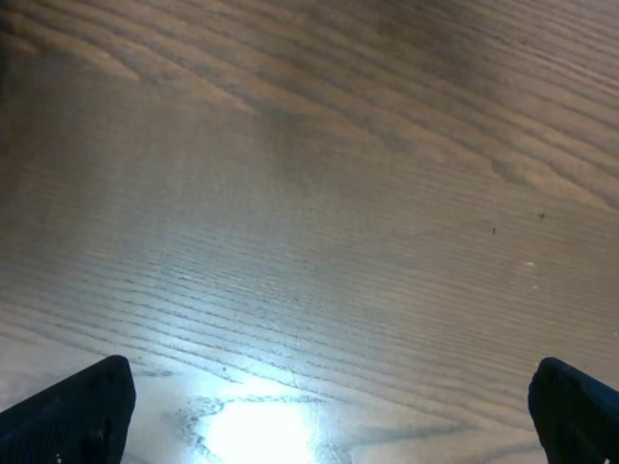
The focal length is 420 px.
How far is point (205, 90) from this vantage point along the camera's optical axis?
0.891 feet

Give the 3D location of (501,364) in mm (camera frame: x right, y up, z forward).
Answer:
(142, -98, 302)

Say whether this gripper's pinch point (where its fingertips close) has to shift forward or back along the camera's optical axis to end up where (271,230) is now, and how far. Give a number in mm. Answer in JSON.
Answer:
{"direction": "forward", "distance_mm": 187}

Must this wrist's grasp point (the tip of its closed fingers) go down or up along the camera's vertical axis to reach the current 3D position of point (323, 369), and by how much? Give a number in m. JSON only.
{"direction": "down", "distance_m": 0.062}

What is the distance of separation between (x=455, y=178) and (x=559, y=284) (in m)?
0.11

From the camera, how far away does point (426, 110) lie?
0.28m

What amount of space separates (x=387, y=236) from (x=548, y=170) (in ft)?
0.42

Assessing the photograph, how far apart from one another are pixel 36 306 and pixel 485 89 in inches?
13.05

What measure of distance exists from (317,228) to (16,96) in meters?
0.20

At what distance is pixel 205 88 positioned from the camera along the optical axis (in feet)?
0.89

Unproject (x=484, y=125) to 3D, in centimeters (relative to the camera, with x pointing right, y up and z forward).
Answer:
(12.2, 7.4, 28.5)

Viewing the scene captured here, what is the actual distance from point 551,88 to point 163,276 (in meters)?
0.30

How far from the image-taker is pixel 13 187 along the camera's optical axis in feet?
0.88

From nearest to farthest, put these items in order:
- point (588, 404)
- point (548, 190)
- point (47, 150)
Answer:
point (588, 404) → point (47, 150) → point (548, 190)

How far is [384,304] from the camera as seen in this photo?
0.29m

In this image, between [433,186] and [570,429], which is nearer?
[570,429]

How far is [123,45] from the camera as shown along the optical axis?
0.27 meters

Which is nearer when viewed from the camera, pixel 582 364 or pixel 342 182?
pixel 342 182

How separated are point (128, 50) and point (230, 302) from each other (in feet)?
0.57

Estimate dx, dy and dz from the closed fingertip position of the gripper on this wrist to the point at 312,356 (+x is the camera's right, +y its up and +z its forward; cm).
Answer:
(-0.1, -5.3, 19.7)

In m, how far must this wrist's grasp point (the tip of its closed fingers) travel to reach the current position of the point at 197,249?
0.20

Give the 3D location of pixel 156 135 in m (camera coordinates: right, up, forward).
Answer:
(-0.097, 0.061, 0.272)

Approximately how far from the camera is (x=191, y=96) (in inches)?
10.68

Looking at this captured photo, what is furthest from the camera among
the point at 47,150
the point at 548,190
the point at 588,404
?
the point at 548,190

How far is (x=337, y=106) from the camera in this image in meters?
0.28

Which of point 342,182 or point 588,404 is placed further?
point 342,182

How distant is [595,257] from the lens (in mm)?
300
